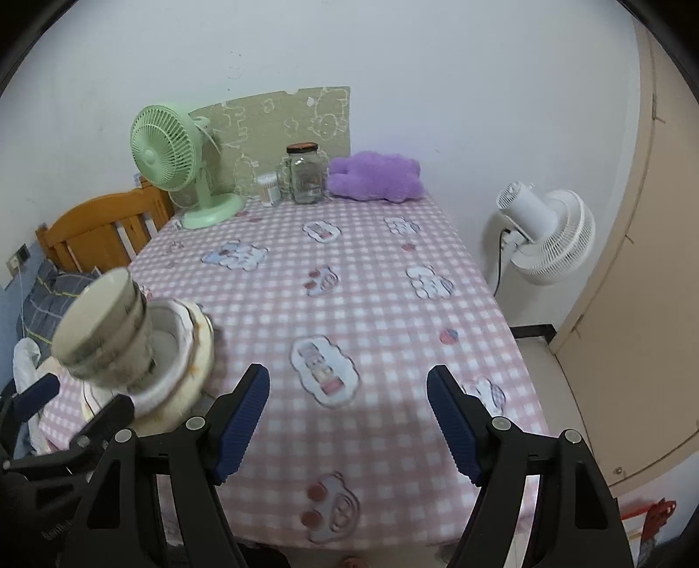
Depth estimate for the surface at (181,113), please. The surface at (181,113) is at a depth of 0.347m.
How far away does the surface at (323,416) sit from the point where this was shot? In this image, the depth of the surface at (323,416) is roughly 0.243m.
is the surface at (239,452) behind the surface at (313,516) depth-wise no
the surface at (231,118) or the surface at (385,355) nearer to camera Of the surface at (231,118) and the surface at (385,355), the camera is closer to the surface at (385,355).
